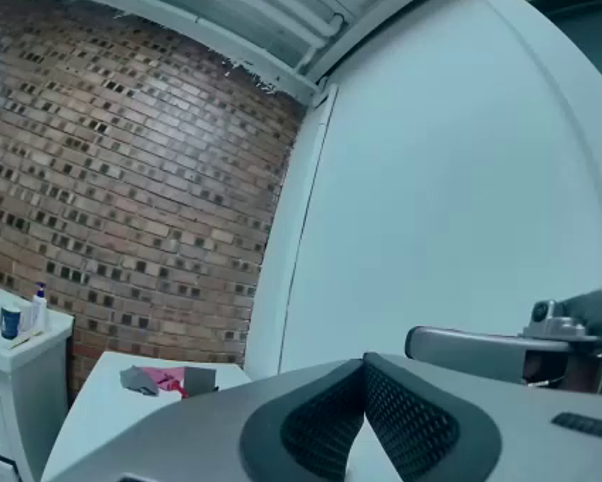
Query: What is the depth value of the pen holder seen at (197, 380), in mm?
Result: 483
Query: If I'm looking through this camera, how far away is the spot at pixel (208, 243), in mm?
Result: 1090
Query: Determine whether the spot at pixel (439, 192) is positioned at a distance of less than 300 mm from the camera. True or false?
Result: False
